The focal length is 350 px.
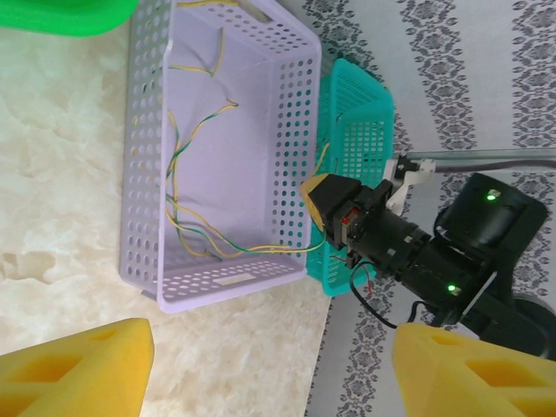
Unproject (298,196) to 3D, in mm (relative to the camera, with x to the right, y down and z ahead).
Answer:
(29, -18, 505)

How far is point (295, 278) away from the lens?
47.4 cm

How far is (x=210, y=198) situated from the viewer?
1.466 feet

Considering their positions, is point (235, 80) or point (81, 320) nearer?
point (81, 320)

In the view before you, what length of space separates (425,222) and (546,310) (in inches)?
21.31

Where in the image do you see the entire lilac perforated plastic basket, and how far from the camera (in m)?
(216,289), 0.363 m

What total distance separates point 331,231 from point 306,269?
0.476 ft

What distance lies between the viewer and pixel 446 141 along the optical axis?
0.765 m

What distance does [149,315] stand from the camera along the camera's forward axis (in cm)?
38.5

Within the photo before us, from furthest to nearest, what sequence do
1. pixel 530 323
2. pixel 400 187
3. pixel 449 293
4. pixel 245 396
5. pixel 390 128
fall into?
pixel 390 128 → pixel 245 396 → pixel 400 187 → pixel 449 293 → pixel 530 323

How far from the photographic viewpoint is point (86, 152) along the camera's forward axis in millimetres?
319

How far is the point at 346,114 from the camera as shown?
0.710m

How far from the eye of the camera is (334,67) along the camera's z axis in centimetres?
48.4

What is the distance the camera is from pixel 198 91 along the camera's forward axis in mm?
421

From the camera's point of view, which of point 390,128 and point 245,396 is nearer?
point 245,396

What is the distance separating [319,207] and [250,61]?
0.850 feet

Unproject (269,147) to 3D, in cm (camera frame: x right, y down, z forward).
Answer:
(-1.4, -9.3, 53.5)

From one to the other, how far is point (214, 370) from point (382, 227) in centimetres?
31.2

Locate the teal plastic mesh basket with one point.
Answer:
(360,96)
